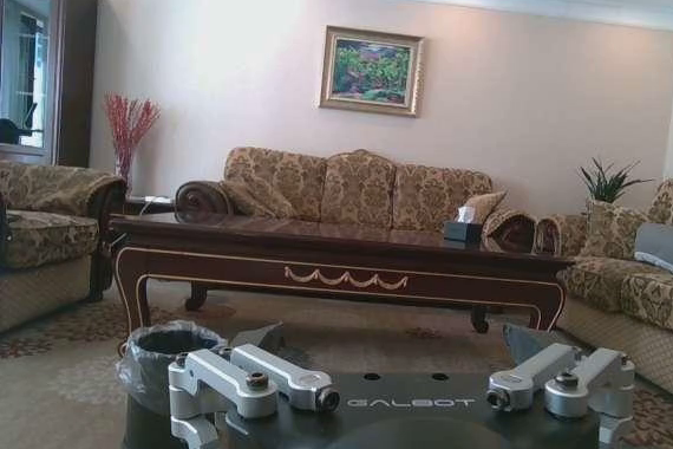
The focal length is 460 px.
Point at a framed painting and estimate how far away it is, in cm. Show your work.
Pixel: (371, 69)
Endpoints: (323, 66), (421, 76)
Span in the image = √((421 − 323)² + (76 − 66)²) = 99 px
Actual span ≈ 79.2 cm
Depth = focal length × actual span ÷ span in the image = 460 × 79.2 ÷ 99 = 368.0 cm
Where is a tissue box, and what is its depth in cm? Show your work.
Pixel: (455, 229)
Endpoints: (444, 230), (480, 234)
Span in the image = √((480 − 444)² + (234 − 230)²) = 36 px
Actual span ≈ 16.5 cm
Depth = focal length × actual span ÷ span in the image = 460 × 16.5 ÷ 36 = 210.8 cm
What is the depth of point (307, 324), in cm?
232.8
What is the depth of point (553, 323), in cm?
177.5
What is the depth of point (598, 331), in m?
2.20
